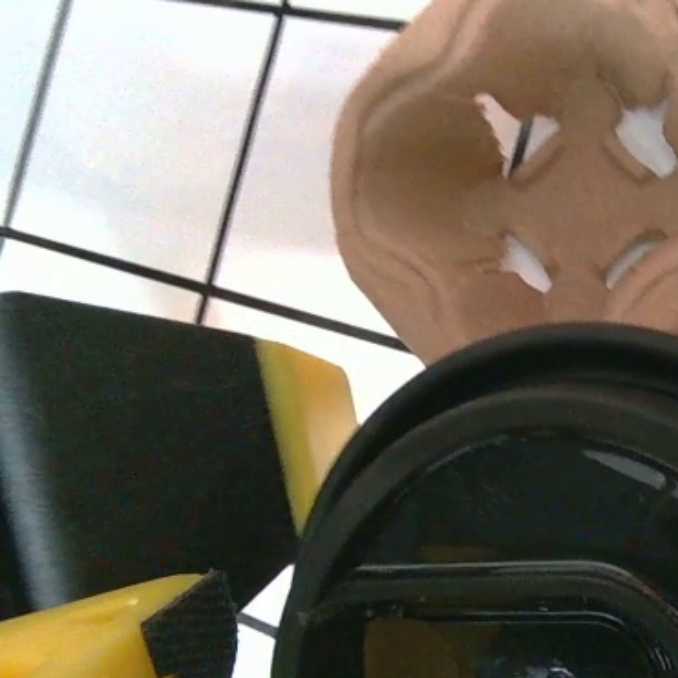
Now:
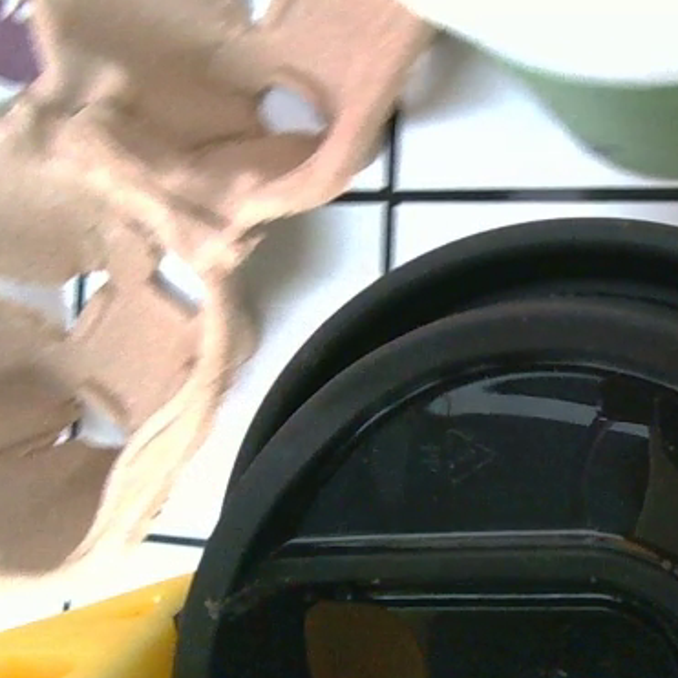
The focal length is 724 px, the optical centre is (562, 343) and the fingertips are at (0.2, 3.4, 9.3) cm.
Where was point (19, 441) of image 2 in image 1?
[474, 259]
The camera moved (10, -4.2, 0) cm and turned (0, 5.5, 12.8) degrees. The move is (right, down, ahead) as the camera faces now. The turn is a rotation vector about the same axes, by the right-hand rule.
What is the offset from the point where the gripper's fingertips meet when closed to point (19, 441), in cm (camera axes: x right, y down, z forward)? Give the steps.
In image 1: (474, 259)
Lens distortion: small
With the camera's turn undone = (474, 259) rotated by (0, -5.5, -12.8) degrees = (386, 287)
Disparity in x = 386 - 19 = 367 px
Pixels from centre = 386 - 562 = -176 px
Depth = (focal length * move right - pixels from centre * move ahead) / disparity = (724 * 10 - (-176) * 0) / 367 = (7240 - 0) / 367 = 7240 / 367 = 19.7 cm
Right of the camera: about -15.0 cm
Down from the camera: about 2.7 cm
From the fingertips = (right, down, depth) - fingertips = (-15.0, 2.7, 19.7) - (0.2, 3.4, 9.3) = (-15.2, -0.7, 10.4) cm
Between the fingers? no
